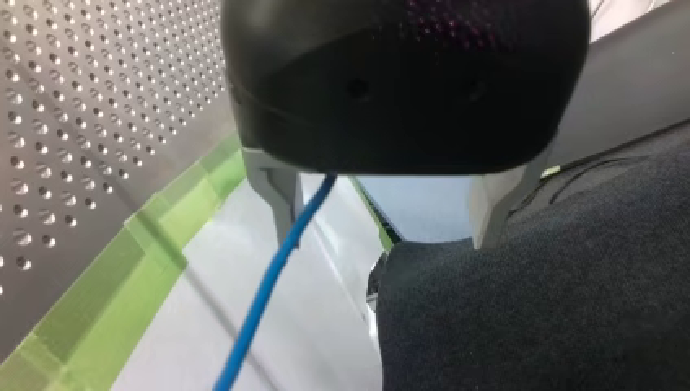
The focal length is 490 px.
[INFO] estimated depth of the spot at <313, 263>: 56.0 centimeters.
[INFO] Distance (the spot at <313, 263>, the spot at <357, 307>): 12.5 centimeters.
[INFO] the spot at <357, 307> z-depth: 65.2 centimeters.
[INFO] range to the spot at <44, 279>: 24.9 centimeters.
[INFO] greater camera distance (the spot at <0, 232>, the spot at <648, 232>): The spot at <648, 232>.
